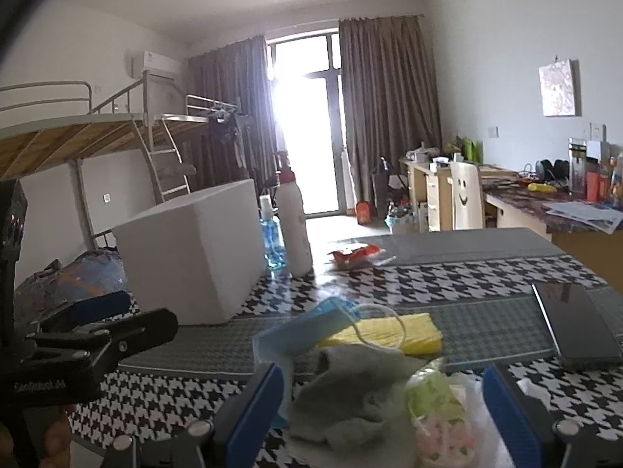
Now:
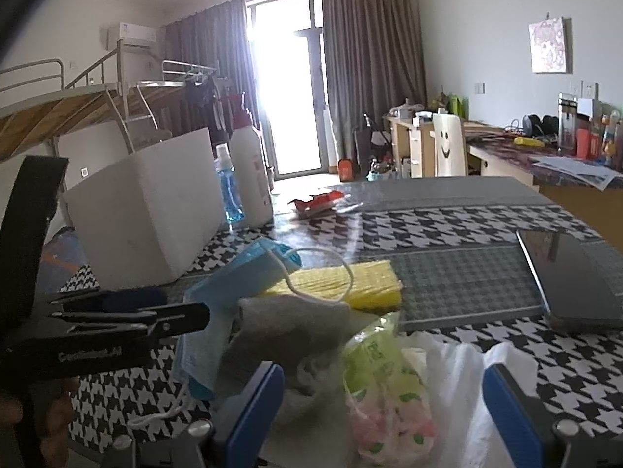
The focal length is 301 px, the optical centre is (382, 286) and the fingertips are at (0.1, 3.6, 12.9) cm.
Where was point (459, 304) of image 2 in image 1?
[487, 349]
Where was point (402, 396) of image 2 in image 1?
[450, 420]
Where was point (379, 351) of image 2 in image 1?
[433, 387]
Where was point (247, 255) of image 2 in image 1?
[318, 309]
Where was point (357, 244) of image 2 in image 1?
[396, 297]
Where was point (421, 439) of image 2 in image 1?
[465, 451]
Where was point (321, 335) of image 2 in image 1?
[382, 375]
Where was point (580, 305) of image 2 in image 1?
[585, 346]
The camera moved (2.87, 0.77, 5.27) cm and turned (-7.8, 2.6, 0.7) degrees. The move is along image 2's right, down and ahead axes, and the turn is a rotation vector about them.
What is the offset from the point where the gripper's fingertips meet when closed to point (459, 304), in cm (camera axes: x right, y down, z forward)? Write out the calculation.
In image 1: (487, 349)
Lens distortion: too large to triangulate
Estimated depth ≈ 24.4 cm
Right of the camera ≈ 6.5 cm
Down from the camera ≈ 1.4 cm
Offset = (right, down, depth) − fingertips = (6.5, 1.4, 24.4) − (0.1, 3.6, 12.9) = (6.4, -2.2, 11.5) cm
Would the fingertips close on that exact spot? no
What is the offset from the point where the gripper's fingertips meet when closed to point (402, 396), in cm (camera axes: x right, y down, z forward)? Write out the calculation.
In image 1: (450, 420)
Lens distortion: too large to triangulate
Estimated depth ≈ 14.5 cm
Right of the camera ≈ 1.0 cm
Down from the camera ≈ 5.5 cm
Offset = (right, down, depth) − fingertips = (1.0, 5.5, 14.5) − (0.1, 3.6, 12.9) = (0.9, 1.9, 1.6) cm
Would the fingertips close on that exact spot? no
